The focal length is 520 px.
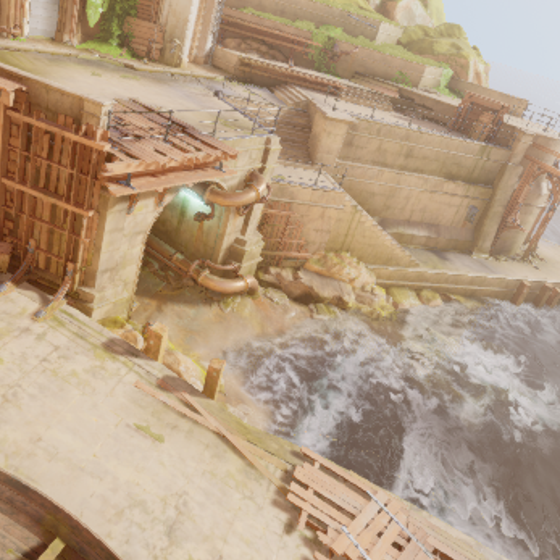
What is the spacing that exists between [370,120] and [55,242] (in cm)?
1502

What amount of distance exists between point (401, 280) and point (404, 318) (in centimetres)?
182

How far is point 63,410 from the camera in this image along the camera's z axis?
11786 millimetres

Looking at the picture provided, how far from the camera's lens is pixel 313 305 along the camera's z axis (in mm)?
22025

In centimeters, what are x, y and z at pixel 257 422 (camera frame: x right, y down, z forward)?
(-70, 415, 1609)

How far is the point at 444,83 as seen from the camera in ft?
103

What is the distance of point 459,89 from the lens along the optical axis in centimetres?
3225

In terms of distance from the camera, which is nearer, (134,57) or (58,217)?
(58,217)

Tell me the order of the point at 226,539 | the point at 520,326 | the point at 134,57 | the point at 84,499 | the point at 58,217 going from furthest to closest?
1. the point at 520,326
2. the point at 134,57
3. the point at 58,217
4. the point at 226,539
5. the point at 84,499

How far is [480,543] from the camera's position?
14617 mm

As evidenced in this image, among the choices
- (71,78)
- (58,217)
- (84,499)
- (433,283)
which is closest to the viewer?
(84,499)

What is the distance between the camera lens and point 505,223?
93.8 ft

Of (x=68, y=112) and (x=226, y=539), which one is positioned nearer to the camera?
(x=226, y=539)

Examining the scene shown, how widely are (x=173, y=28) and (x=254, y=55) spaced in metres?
5.37

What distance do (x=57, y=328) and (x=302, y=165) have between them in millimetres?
12841

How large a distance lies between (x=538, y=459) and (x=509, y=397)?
2659 millimetres

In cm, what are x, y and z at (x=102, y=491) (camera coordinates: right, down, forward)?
(-359, 418, 1086)

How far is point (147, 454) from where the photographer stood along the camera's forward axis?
39.2ft

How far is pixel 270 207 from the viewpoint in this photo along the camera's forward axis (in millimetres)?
20258

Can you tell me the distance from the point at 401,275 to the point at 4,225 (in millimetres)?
17240

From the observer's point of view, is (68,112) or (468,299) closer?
(68,112)

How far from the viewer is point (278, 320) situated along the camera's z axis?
20639 mm

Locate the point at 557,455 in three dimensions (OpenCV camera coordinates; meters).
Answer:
(10.08, 6.25, 20.01)
